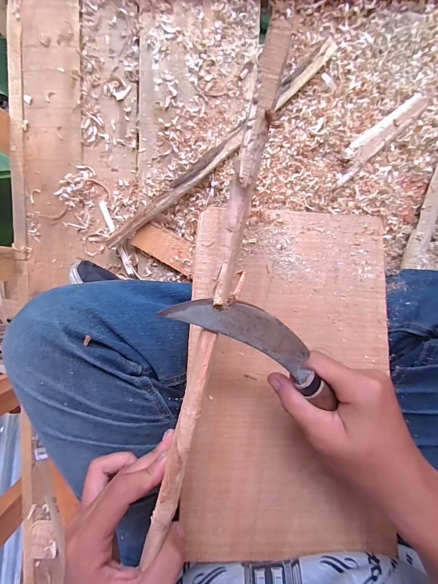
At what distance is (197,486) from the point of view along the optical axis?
0.262m

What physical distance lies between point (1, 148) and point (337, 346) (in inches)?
21.17

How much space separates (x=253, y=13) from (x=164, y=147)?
22.9 centimetres

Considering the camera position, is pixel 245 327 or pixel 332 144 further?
pixel 332 144

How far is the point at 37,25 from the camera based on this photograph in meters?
0.421

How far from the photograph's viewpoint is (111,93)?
43.7cm

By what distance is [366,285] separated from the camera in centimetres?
30.4

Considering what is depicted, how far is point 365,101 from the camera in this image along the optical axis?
17.19 inches

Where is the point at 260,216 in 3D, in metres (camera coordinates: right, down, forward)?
(0.042, -0.077, 0.301)

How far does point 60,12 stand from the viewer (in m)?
0.420

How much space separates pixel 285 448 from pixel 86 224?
0.413 meters

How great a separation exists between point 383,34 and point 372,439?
21.62 inches

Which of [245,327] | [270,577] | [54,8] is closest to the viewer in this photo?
[245,327]

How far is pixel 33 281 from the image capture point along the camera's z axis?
464 mm

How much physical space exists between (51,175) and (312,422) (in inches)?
19.01

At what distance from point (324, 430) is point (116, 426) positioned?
0.176 metres

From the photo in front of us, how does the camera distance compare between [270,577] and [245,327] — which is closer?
[245,327]

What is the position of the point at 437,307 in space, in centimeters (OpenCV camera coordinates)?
(21.3, 1.5, 28.4)

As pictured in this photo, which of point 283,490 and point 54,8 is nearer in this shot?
point 283,490

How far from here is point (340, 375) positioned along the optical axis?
0.654 feet

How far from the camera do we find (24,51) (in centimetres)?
42.5

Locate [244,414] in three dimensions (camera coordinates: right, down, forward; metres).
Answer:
(0.024, 0.115, 0.275)

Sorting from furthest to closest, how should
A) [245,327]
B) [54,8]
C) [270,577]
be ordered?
[54,8] → [270,577] → [245,327]
